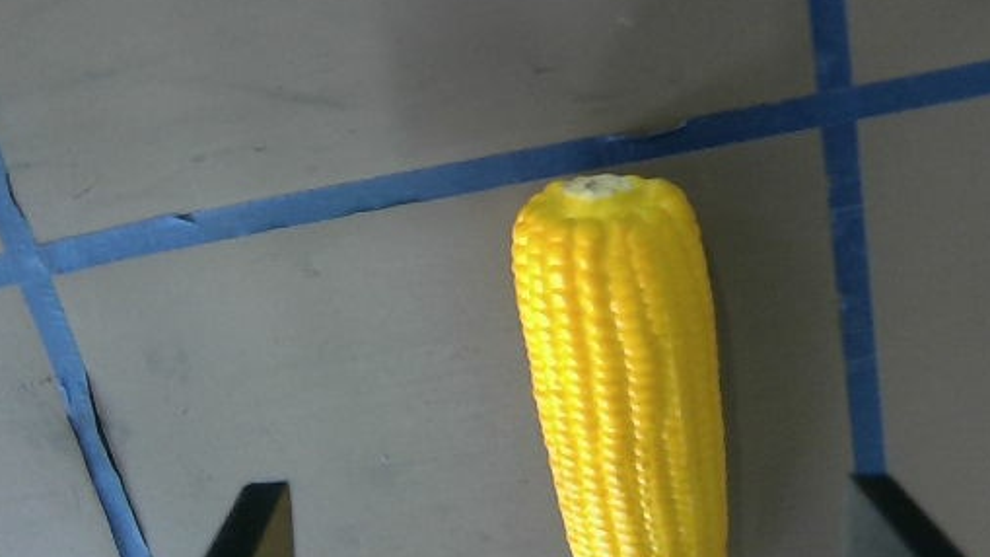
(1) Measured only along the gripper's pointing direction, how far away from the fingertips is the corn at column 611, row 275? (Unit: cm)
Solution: 6.2cm.
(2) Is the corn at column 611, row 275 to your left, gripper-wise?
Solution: No.
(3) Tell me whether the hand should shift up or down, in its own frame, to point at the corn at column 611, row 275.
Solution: Up.
